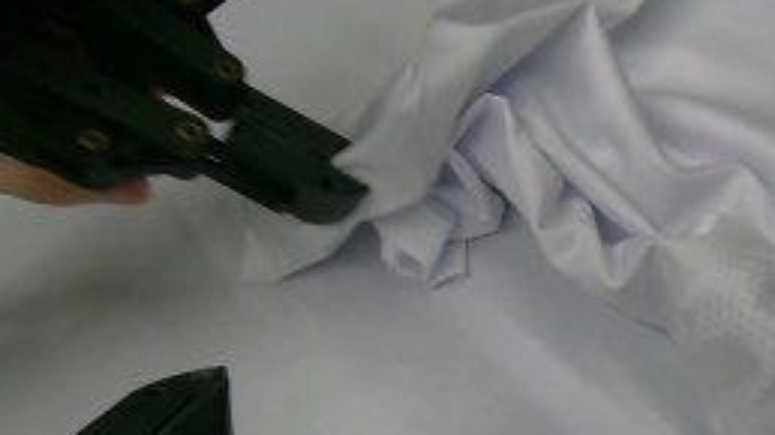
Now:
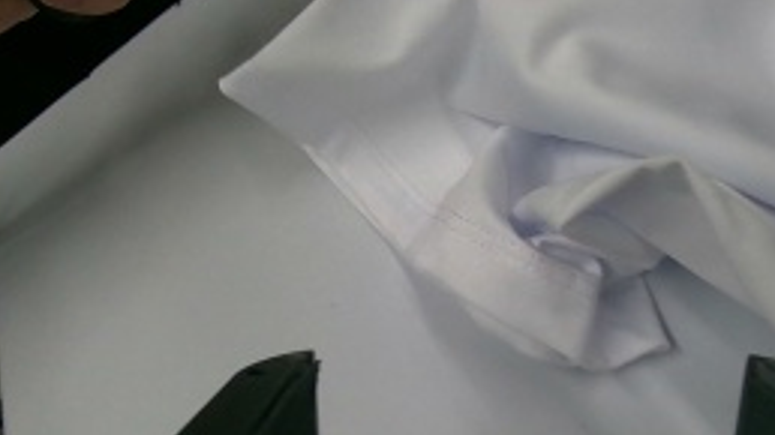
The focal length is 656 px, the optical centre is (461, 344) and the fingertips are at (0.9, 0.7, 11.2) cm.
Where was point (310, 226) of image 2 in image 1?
[198, 272]
